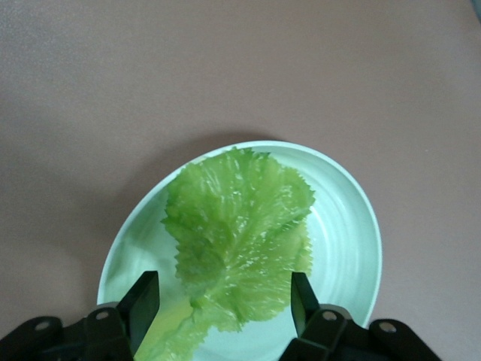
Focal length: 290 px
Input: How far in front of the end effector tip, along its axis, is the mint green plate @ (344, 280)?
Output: around 0.064m
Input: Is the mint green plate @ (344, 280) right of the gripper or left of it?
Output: right
